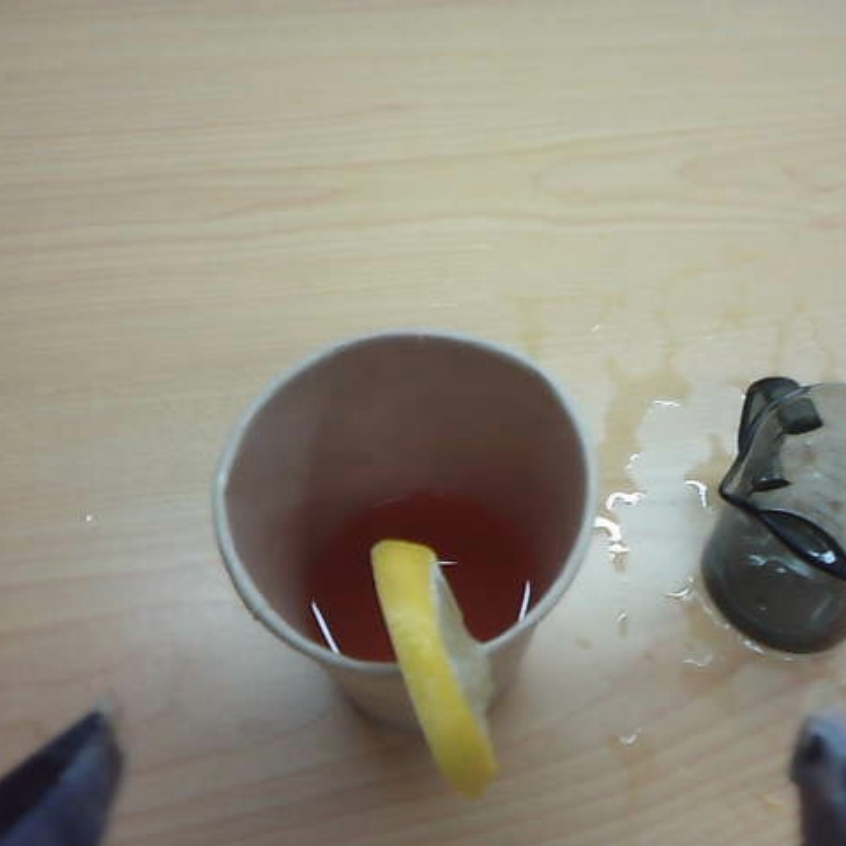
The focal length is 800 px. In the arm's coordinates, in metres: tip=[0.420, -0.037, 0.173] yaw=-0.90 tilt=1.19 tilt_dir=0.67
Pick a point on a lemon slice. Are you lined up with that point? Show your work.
Lemon slice: at (433, 664)
Where the gripper would land if it went straight down: (461, 811)
Gap right in the picture ≈ -0.005 m
Gap up in the picture ≈ 0.017 m
Picture right, in the arm's axes = (cos(yaw), sin(yaw)) = (cos(-0.90), sin(-0.90)) = (0.622, -0.783)
Picture up, in the arm's axes = (-sin(yaw), cos(yaw)) = (0.783, 0.622)
Move = gap right × picture right + gap up × picture up = -0.005 × (0.622, -0.783) + 0.017 × (0.783, 0.622) = (0.010, 0.014) m
Goal = tip + move = (0.420, -0.037) + (0.010, 0.014) = (0.430, -0.023) m
Length of the move = √(0.010² + 0.014²) = 0.017 m
Lined up (within 0.02 m)? 0.017 < 0.02, so yes
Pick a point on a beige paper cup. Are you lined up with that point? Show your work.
Beige paper cup: at (285, 444)
Where the gripper would land if it went straight down: (461, 811)
Gap right in the picture ≈ -0.043 m
Gap up in the picture ≈ 0.073 m
Picture right, in the arm's axes = (cos(yaw), sin(yaw)) = (cos(-0.90), sin(-0.90)) = (0.622, -0.783)
Picture up, in the arm's axes = (-sin(yaw), cos(yaw)) = (0.783, 0.622)
Move = gap right × picture right + gap up × picture up = -0.043 × (0.622, -0.783) + 0.073 × (0.783, 0.622) = (0.030, 0.079) m
Goal = tip + move = (0.420, -0.037) + (0.030, 0.079) = (0.450, 0.042) m
Length of the move = √(0.030² + 0.079²) = 0.085 m
Lined up (within 0.02 m)? 0.085 ≥ 0.02, so no
